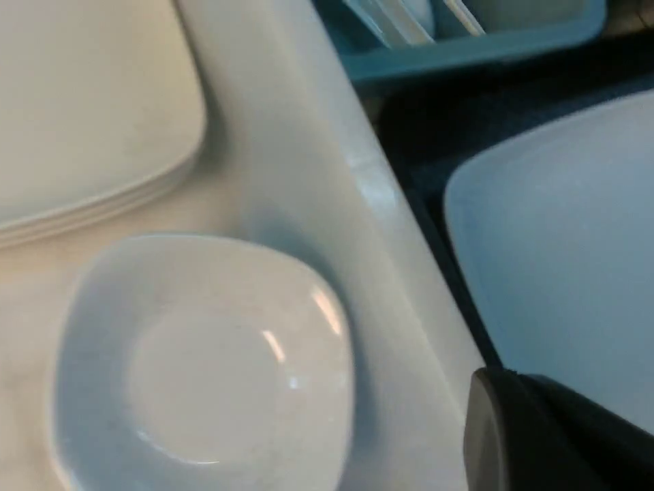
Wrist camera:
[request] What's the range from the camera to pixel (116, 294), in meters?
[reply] 0.260
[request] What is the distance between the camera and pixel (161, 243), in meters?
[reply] 0.266
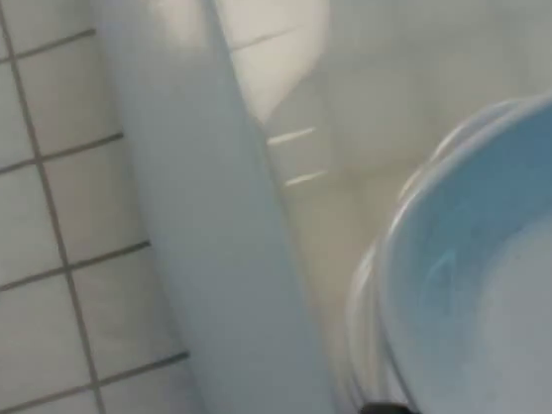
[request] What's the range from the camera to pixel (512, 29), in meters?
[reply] 0.375
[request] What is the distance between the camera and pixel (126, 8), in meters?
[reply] 0.227
